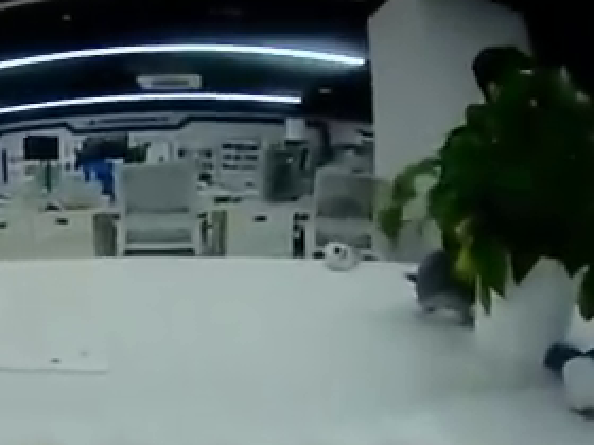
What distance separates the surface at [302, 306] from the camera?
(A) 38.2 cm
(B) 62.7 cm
(B) 62.7 cm
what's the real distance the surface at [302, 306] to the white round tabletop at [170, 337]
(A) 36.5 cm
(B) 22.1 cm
(B) 22.1 cm
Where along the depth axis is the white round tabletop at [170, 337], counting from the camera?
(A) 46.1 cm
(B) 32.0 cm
(A) 46.1 cm
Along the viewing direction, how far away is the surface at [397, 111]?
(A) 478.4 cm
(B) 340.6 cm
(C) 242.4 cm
(B) 340.6 cm
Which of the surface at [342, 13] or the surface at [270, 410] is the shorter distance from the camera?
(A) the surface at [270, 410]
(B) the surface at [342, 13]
(A) the surface at [270, 410]
